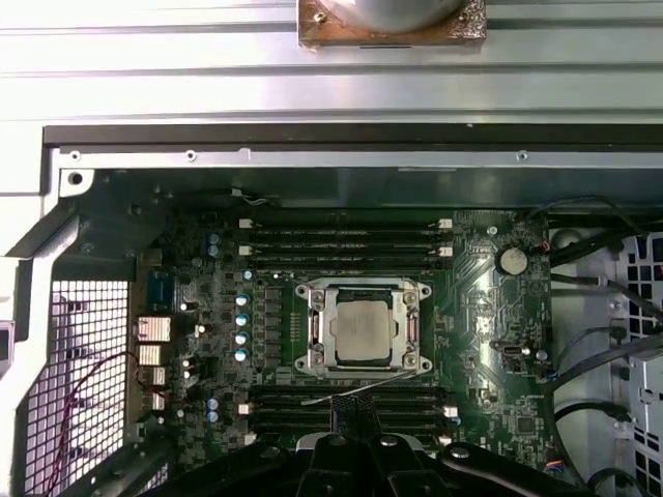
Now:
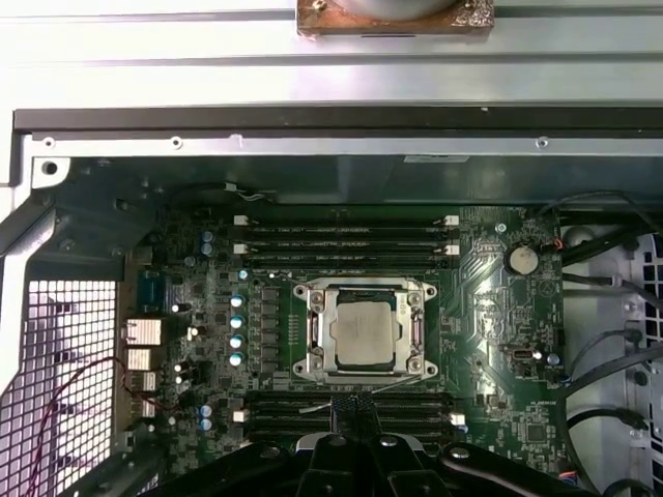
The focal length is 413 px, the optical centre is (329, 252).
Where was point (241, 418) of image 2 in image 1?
[246, 411]
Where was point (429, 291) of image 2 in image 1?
[424, 291]
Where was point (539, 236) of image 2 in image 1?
[528, 238]
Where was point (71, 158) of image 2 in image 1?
[95, 170]
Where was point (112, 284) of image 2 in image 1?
[124, 284]
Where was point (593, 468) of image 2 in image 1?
[578, 458]
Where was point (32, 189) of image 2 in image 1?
[60, 198]
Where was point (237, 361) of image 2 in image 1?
[242, 357]
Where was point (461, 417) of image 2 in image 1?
[454, 410]
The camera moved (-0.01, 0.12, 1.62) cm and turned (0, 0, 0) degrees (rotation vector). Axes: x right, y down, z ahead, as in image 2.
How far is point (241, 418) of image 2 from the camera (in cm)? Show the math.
In image 1: (246, 411)
Lens distortion: small
Without the rotation = (246, 411) rotated by (0, 0, 0) degrees = (246, 411)
Shift in y = 411 − 418 = -7 px, too small to triangulate
Depth ≈ 27.5 cm
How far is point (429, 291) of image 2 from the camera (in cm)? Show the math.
In image 1: (424, 291)
Lens distortion: small
Without the rotation = (424, 291) rotated by (0, 0, 0) degrees = (424, 291)
Shift in x = 424 − 429 = -5 px, too small to triangulate
Depth ≈ 29.8 cm
